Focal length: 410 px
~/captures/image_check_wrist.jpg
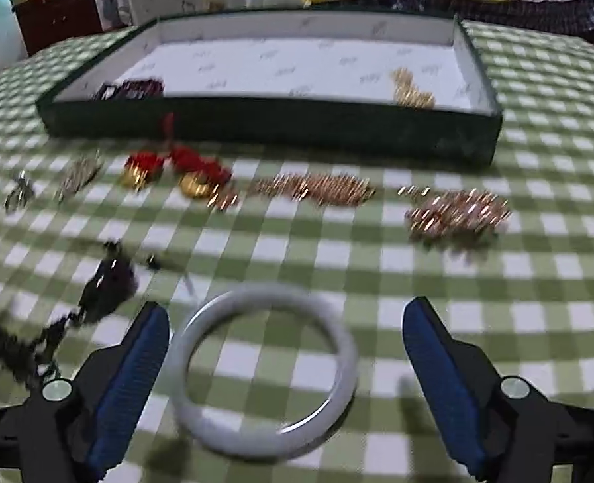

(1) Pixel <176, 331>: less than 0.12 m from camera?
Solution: no
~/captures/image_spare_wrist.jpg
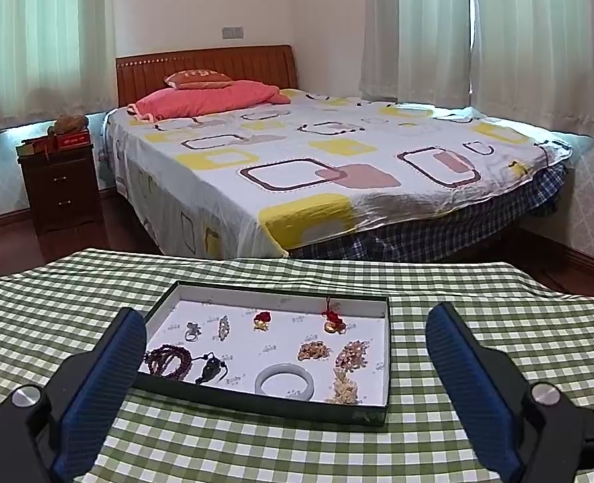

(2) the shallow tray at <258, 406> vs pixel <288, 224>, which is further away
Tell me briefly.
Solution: Pixel <288, 224>, I'd say.
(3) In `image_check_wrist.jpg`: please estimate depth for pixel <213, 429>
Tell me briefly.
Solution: Approximately 0.125 m.
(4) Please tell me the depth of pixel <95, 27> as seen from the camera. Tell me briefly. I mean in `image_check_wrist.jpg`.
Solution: Approximately 1.778 m.
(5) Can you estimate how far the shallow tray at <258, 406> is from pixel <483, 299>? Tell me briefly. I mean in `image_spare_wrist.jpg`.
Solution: Around 0.391 m, point to point.
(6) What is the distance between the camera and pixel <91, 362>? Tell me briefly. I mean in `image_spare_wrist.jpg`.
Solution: Estimated at 0.091 m.
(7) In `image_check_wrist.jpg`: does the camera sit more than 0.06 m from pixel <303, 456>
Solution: yes
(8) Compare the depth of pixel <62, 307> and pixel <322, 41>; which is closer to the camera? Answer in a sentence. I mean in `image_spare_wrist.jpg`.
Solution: Pixel <62, 307> sits closer.
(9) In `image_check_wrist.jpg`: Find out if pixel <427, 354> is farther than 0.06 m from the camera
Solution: yes
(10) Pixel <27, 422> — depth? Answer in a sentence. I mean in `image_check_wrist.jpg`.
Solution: The depth is 0.062 m.
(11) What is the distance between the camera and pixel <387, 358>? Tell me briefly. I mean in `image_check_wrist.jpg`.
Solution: 0.144 m from the camera.
